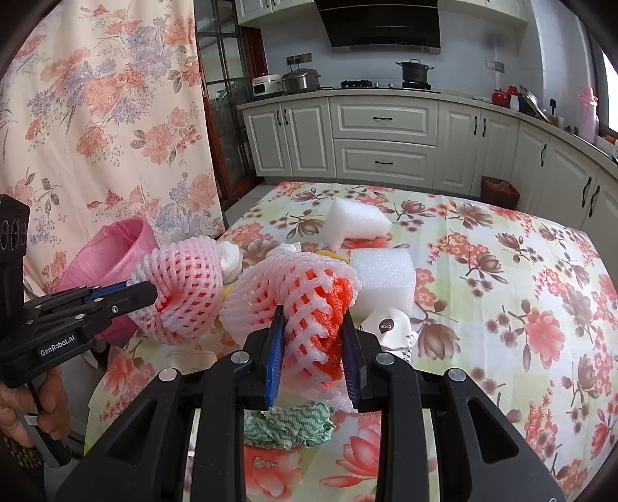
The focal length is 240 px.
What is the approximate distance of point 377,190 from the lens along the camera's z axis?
466 mm

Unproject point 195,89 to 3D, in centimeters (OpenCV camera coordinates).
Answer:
(-34.7, -50.0, 52.7)

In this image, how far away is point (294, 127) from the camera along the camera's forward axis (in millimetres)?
1621

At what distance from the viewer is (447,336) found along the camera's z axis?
8.30 inches

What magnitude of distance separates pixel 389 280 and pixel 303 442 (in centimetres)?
16.5

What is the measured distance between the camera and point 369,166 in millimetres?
1606

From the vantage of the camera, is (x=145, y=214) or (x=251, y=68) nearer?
(x=145, y=214)

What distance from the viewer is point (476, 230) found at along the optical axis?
1.085 ft

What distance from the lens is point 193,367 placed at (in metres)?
0.225

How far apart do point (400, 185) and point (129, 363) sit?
5.781 feet

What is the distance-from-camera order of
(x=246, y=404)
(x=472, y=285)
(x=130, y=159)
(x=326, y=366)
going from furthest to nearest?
(x=130, y=159), (x=472, y=285), (x=326, y=366), (x=246, y=404)

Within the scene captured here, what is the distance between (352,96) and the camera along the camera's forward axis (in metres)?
1.315

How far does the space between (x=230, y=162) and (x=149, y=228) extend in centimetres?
189.7

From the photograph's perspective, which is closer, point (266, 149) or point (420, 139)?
point (420, 139)

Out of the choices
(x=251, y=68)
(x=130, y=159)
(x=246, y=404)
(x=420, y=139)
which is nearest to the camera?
(x=246, y=404)

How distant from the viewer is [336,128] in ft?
4.959

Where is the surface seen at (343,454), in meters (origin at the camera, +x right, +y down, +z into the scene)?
(0.027, 0.165, 0.144)

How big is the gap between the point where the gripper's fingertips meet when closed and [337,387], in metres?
0.040

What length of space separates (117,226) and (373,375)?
1.825ft

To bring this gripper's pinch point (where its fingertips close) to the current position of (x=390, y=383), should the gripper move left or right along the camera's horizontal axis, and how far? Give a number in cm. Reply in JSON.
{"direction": "right", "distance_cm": 2.3}

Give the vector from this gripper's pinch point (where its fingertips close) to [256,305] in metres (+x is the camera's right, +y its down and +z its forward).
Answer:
(-0.033, -0.007, 0.008)

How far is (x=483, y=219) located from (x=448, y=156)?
127.0 centimetres

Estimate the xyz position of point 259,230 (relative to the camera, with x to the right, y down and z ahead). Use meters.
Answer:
(-0.090, -0.043, 0.411)

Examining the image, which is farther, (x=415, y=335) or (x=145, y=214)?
(x=145, y=214)

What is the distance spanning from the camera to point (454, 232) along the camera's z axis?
33.6cm

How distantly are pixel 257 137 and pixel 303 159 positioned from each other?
1.466 feet

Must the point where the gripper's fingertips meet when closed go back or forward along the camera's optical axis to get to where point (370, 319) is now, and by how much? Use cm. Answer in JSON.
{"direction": "forward", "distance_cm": 6.9}
